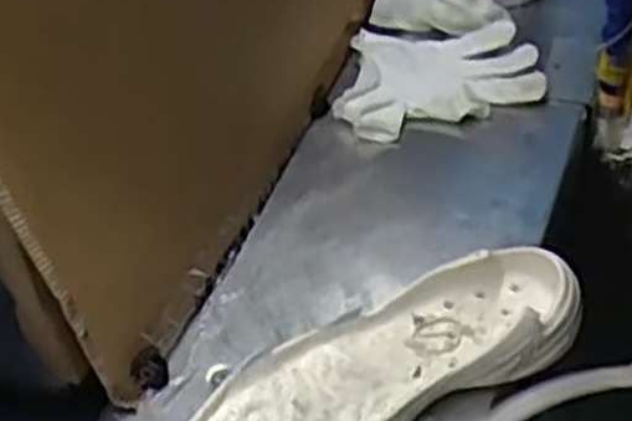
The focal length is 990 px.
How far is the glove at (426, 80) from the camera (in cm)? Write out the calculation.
Opposite edges: (333, 103), (547, 85)
True span ~ 18.4 cm
Span in the image = sqrt((547 - 333)**2 + (103 - 85)**2) = 215 px
Depth = focal length * true span / span in the image = 990 * 18.4 / 215 = 84.7 cm
